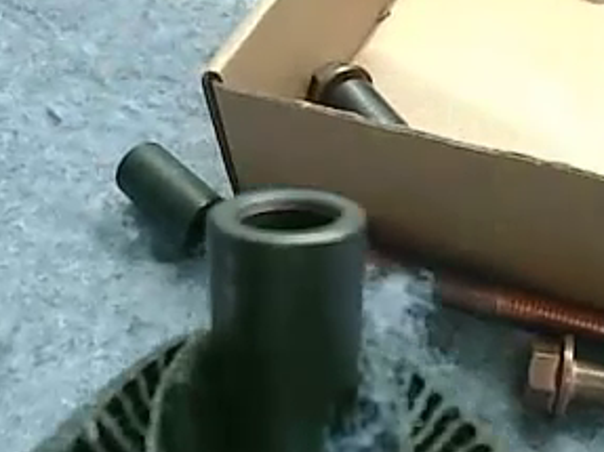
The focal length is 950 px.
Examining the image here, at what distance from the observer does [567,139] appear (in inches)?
10.82

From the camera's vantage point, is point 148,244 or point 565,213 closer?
point 565,213

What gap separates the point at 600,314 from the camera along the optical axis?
0.23 m

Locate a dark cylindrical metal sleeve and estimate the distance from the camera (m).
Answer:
(280,310), 0.105 m

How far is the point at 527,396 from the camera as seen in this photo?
217 millimetres

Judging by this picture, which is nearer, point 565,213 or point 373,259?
point 565,213

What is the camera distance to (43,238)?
28.0 centimetres

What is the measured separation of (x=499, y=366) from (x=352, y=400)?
0.13 m

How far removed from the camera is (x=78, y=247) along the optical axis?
10.89 inches

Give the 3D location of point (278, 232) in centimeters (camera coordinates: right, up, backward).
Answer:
(-0.3, -0.1, -11.4)

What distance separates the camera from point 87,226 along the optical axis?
0.28 metres

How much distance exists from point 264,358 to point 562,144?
0.19m

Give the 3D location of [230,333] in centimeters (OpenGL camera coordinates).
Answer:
(-0.8, -1.2, -10.9)

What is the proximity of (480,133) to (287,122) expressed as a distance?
2.88 inches

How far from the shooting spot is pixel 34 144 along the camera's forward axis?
0.31 metres

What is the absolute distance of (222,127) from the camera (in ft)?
0.83

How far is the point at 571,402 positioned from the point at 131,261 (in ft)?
0.41
